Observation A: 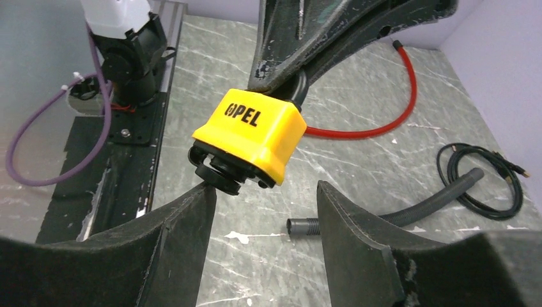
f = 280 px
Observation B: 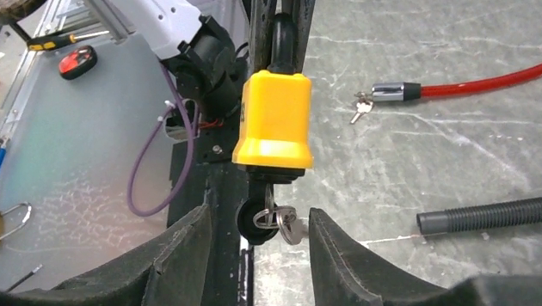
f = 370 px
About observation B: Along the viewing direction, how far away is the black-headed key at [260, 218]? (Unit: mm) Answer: 175 millimeters
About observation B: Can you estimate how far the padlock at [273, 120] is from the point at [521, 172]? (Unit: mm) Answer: 387 millimeters
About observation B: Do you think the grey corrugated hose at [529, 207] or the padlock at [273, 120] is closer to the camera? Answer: the padlock
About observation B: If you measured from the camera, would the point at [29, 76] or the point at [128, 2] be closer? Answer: the point at [128, 2]
